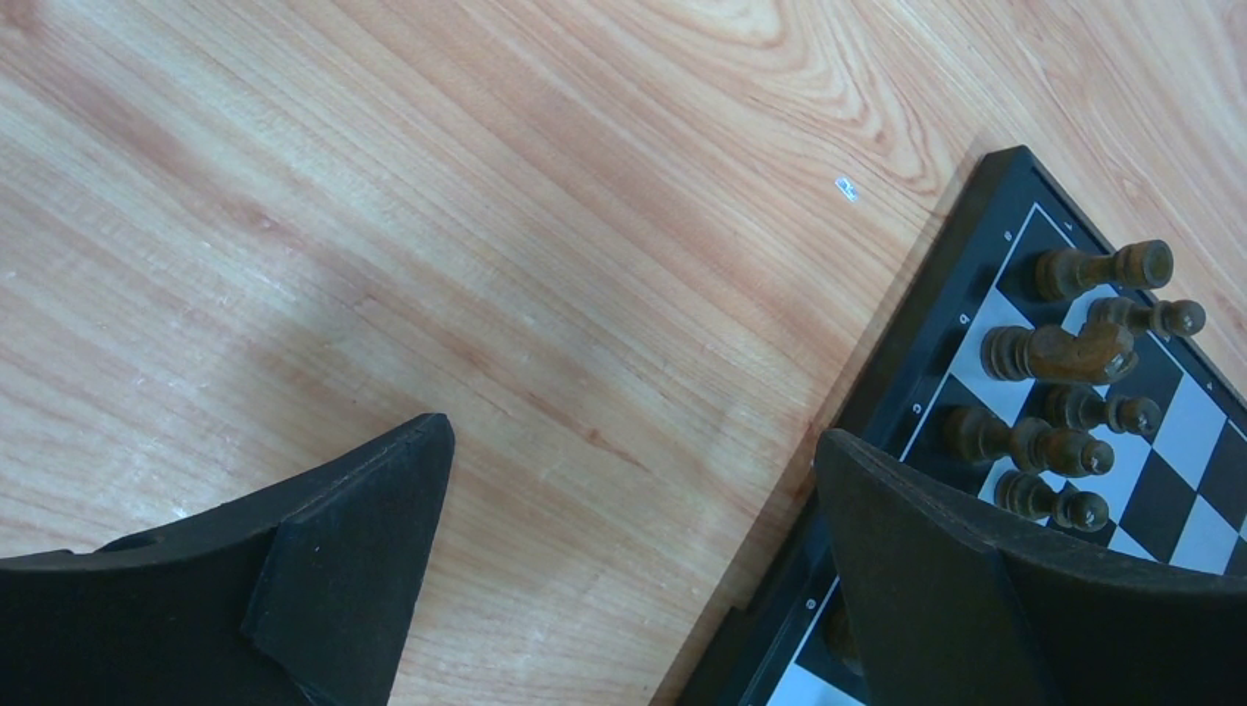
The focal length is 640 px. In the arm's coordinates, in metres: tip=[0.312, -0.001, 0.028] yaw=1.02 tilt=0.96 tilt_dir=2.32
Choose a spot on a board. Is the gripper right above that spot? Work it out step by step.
Board: at (1171, 489)
Going straight down, the gripper lands at: (605, 431)
Gap right in the picture ≈ 0.210 m
Gap up in the picture ≈ -0.021 m
Picture right, in the arm's axes = (cos(yaw), sin(yaw)) = (cos(1.02), sin(1.02)) = (0.523, 0.852)
Picture up, in the arm's axes = (-sin(yaw), cos(yaw)) = (-0.852, 0.523)
Move = gap right · picture right + gap up · picture up = 0.210 · (0.523, 0.852) + (-0.021) · (-0.852, 0.523) = (0.128, 0.168) m
Target = tip + move = (0.312, -0.001) + (0.128, 0.168) = (0.440, 0.167) m
Distance to move = √(0.128² + 0.168²) = 0.211 m
Lined up (within 0.02 m)? 0.211 ≥ 0.02, so no
